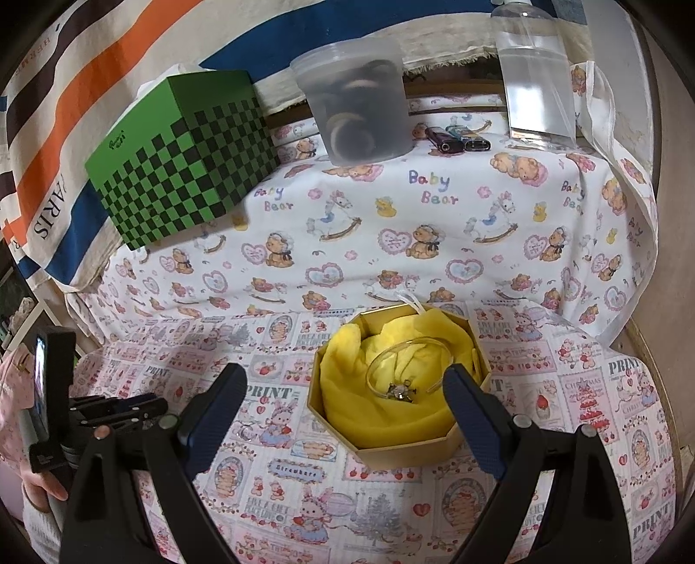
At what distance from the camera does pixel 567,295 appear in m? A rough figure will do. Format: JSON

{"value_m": 0.20}

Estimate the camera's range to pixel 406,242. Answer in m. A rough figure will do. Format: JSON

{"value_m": 0.22}

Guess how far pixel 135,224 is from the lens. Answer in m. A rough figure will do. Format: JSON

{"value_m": 0.22}

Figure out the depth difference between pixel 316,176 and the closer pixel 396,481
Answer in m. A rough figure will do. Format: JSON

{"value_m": 0.06}

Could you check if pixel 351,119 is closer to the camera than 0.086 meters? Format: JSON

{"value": false}

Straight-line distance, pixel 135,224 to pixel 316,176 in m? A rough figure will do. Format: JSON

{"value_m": 0.21}

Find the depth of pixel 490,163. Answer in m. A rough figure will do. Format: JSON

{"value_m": 0.16}

